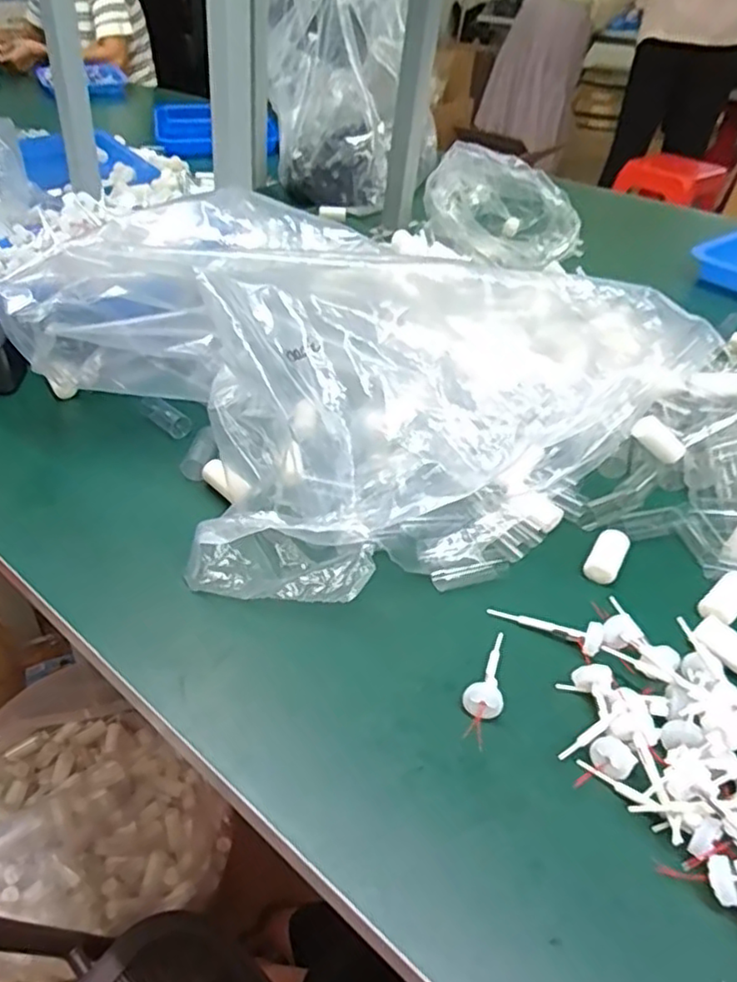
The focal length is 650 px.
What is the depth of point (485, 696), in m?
0.371
